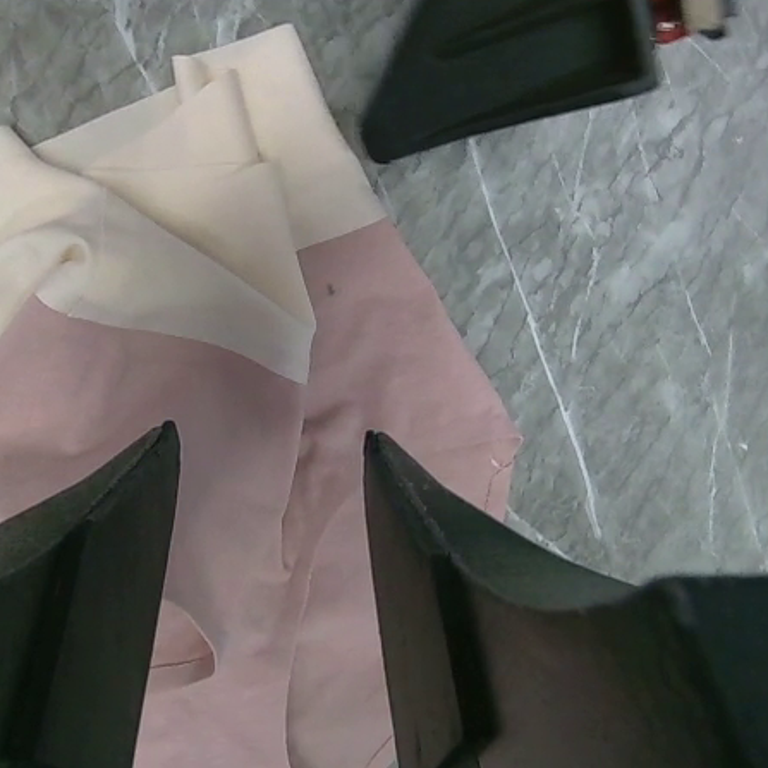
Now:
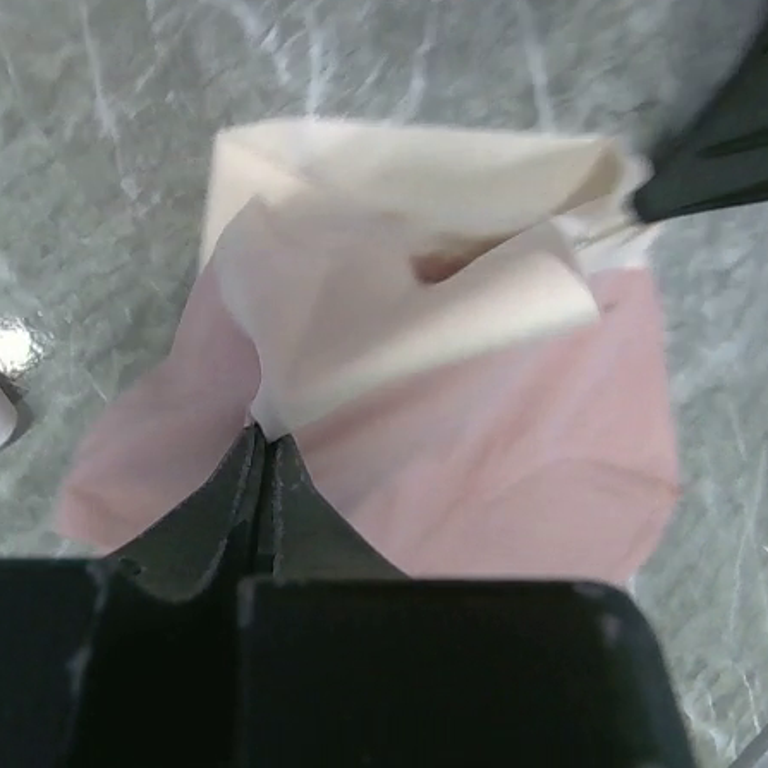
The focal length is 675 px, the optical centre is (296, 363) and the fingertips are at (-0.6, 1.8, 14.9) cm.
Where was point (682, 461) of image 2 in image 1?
[636, 366]
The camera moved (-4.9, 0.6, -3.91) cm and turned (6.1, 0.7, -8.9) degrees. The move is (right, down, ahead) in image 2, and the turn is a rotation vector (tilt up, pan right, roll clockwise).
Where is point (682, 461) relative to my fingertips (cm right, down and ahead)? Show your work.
Match in image 1: (636, 366)
Lens distortion: small
Without the rotation = (636, 366) rotated by (-6.1, -0.7, 8.9) degrees = (619, 490)
Shift in x = 619 - 682 = -63 px
Pixels from centre = 619 - 296 = 323 px
Depth = (focal length · move right - pixels from centre · move ahead) / shift = (675 · (-4.9) - 323 · (-3.91)) / (-63) = (-3307.5 - (-1262.93)) / (-63) = -2044.57 / (-63) = 32.5 cm
Right of the camera ≈ 18.8 cm
Down from the camera ≈ 4.8 cm
Offset = (right, down, depth) - fingertips = (18.8, 4.8, 32.5) - (-0.6, 1.8, 14.9) = (19.4, 3.0, 17.6) cm
Between the fingers? no
